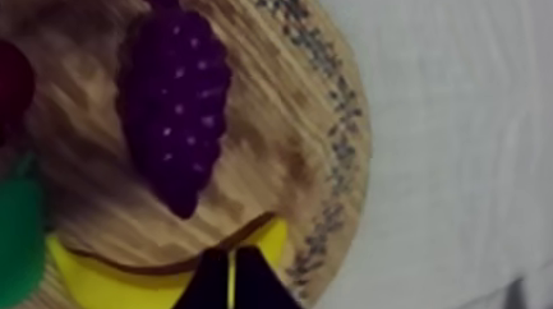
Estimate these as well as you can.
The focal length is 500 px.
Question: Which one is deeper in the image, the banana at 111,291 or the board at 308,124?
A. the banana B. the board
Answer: B

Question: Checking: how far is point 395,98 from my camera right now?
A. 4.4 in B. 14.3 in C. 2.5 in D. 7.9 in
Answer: B

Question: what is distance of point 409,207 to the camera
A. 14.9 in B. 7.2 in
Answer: A

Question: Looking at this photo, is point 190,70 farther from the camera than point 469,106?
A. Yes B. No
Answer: B

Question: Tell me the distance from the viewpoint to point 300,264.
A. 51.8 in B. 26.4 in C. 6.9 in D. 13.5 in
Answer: D

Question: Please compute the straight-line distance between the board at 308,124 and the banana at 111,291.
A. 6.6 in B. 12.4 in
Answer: A

